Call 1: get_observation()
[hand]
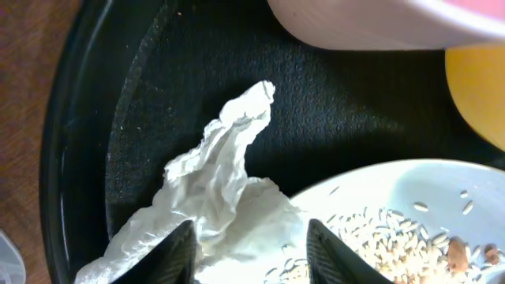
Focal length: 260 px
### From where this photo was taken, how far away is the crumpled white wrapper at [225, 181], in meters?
0.110

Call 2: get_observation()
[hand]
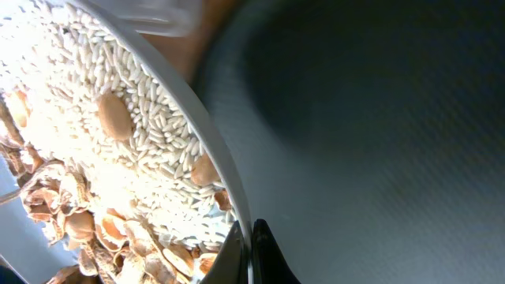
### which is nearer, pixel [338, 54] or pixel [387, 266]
pixel [338, 54]

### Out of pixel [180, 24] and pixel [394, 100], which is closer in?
pixel [394, 100]

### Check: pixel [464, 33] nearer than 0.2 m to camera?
Yes

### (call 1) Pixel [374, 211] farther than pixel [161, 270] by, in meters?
0.057

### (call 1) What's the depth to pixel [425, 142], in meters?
0.118

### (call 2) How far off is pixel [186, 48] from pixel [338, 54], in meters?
0.124

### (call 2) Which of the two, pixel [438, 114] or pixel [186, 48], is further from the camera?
pixel [186, 48]

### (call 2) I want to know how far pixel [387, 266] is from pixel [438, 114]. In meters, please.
0.118

